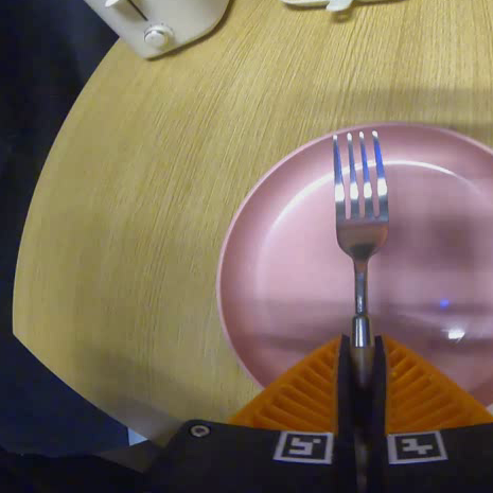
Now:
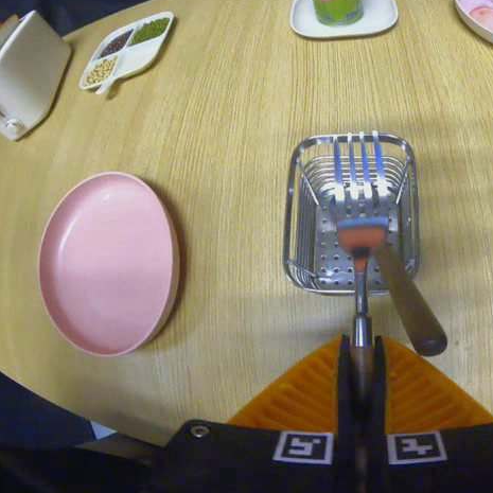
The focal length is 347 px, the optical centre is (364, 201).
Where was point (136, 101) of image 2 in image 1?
[395, 33]
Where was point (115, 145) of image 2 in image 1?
[373, 81]
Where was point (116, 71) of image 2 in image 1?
out of view
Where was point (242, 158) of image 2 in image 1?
out of view
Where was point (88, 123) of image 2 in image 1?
[303, 47]
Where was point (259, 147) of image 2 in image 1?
out of view
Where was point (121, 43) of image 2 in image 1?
out of view
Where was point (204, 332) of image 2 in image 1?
out of view
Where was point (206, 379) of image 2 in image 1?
out of view
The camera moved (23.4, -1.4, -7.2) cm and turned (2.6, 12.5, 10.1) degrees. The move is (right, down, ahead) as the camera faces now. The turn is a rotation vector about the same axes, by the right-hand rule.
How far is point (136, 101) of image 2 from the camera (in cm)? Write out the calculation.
In image 1: (395, 33)
Lens distortion: too large to triangulate
Depth by eye ≈ 36.6 cm
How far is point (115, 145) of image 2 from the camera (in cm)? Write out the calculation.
In image 1: (373, 81)
Lens distortion: too large to triangulate
Depth by eye ≈ 34.1 cm
